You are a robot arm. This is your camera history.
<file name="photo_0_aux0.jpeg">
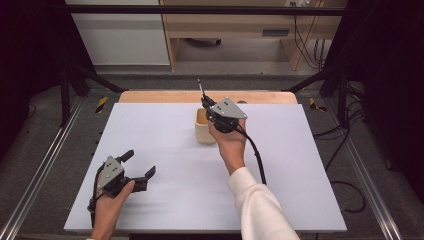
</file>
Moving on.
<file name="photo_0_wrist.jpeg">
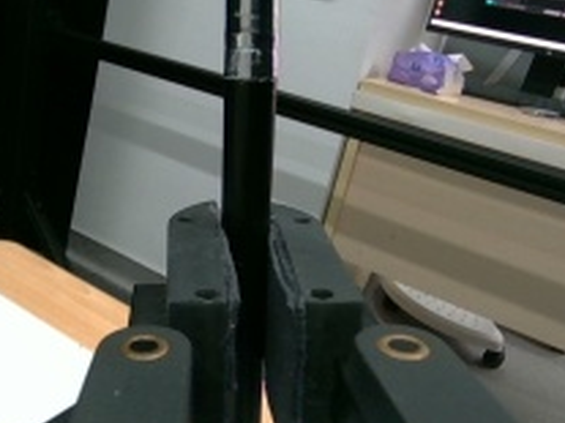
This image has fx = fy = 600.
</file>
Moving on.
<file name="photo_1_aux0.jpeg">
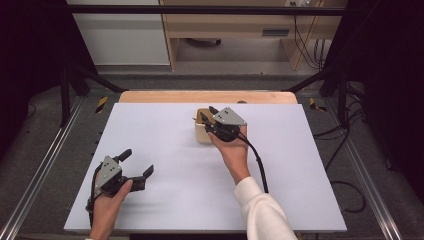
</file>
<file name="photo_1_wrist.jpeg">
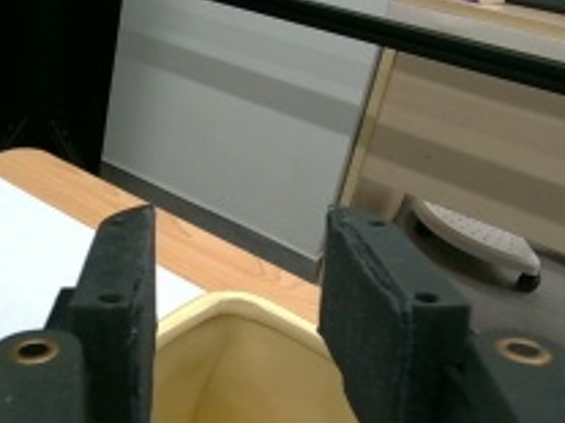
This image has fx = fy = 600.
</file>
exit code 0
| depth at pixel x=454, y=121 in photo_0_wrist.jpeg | 1.24 m |
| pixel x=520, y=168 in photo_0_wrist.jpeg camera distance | 0.96 m |
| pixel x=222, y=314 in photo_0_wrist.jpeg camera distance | 0.08 m |
